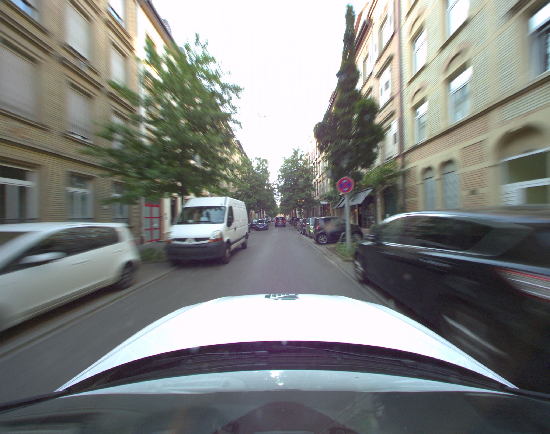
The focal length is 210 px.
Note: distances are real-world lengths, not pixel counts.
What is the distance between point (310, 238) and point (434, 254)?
514 inches

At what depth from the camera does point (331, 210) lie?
27.1 m

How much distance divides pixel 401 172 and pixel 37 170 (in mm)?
15331

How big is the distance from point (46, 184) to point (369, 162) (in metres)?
11.8

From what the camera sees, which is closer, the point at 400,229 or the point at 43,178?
the point at 400,229

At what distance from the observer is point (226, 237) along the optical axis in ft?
22.9

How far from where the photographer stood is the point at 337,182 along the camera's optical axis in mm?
7679

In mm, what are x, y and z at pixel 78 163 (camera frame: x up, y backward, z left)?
(2140, -8480, 8253)

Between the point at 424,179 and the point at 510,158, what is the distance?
3518 mm

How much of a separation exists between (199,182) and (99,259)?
5870 mm

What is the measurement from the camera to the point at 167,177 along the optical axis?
25.1 feet

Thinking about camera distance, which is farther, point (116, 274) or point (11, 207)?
point (11, 207)

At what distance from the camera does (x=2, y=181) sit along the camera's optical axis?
6.36 meters

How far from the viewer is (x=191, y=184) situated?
869 cm

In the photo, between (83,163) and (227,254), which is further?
(83,163)

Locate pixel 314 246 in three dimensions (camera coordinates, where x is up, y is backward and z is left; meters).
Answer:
(-1.65, -11.26, -1.98)

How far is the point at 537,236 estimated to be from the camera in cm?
161

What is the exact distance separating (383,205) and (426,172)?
4152mm

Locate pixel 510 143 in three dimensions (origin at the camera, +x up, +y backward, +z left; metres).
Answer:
(2.10, -6.10, -6.85)

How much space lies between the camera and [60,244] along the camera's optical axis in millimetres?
3566

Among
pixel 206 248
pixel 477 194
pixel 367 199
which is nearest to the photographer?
pixel 206 248

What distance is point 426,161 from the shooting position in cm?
921

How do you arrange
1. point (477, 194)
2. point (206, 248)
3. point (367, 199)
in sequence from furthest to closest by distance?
1. point (367, 199)
2. point (477, 194)
3. point (206, 248)
